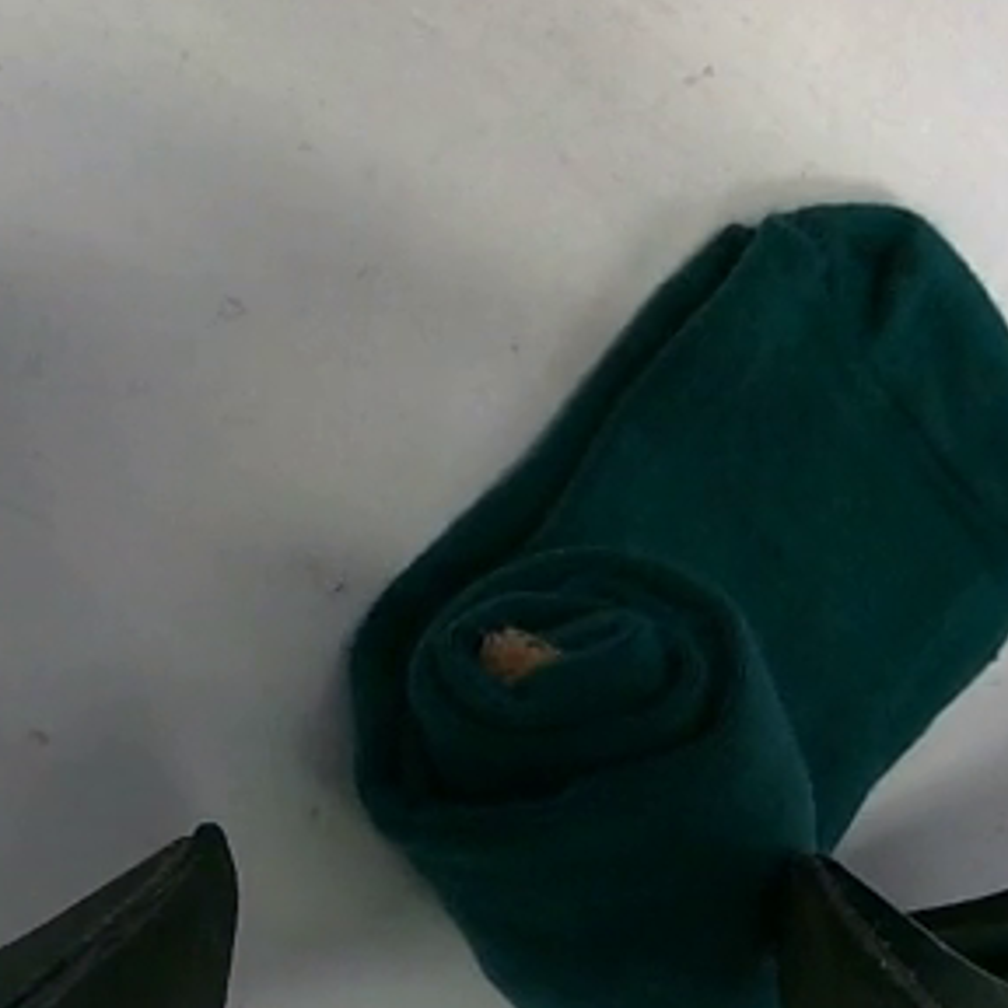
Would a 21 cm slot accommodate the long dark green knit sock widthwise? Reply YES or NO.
YES.
